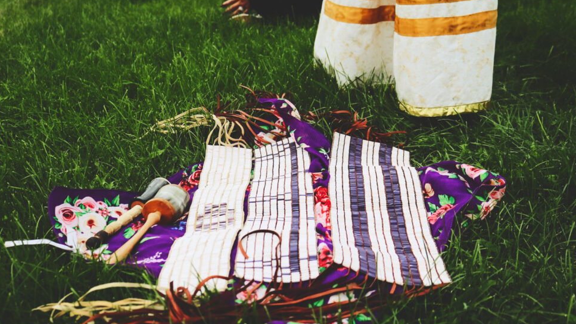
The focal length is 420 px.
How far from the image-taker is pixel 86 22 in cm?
333

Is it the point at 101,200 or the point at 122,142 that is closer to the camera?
the point at 101,200

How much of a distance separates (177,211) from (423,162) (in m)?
1.00

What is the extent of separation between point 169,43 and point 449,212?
234 cm

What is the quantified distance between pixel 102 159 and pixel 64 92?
0.70 meters

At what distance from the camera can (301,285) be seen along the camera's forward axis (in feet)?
3.48

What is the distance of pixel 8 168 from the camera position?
1586 mm

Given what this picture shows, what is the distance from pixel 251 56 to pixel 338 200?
1500 millimetres

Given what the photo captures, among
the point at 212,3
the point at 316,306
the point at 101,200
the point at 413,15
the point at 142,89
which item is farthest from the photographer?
the point at 212,3

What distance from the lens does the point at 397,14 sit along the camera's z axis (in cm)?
176

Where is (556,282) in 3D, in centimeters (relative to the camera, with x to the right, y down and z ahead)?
(72, 33, 116)

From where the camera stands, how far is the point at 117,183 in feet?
5.23

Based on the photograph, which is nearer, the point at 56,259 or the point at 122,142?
the point at 56,259

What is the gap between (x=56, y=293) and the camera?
109cm

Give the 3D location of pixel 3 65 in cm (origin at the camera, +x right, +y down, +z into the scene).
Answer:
(-175, -59, 259)

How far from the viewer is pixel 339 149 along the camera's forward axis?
1.65m

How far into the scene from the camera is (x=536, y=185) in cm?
148

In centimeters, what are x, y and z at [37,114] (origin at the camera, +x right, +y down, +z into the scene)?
(-121, -23, 204)

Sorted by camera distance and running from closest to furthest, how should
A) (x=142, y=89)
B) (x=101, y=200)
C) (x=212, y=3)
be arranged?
(x=101, y=200)
(x=142, y=89)
(x=212, y=3)

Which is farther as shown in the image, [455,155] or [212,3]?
[212,3]

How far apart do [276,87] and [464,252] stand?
132 cm

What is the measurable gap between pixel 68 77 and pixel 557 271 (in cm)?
246

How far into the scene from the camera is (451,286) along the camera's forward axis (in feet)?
3.70
